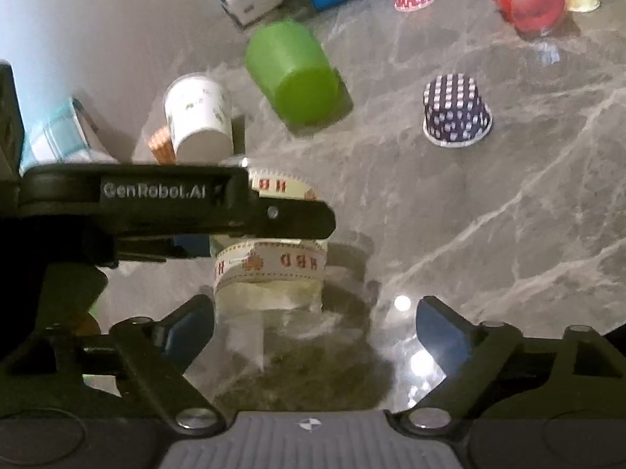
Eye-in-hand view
breadth of the green plastic cup = 6.1 cm
depth reading for the green plastic cup = 30.9 cm
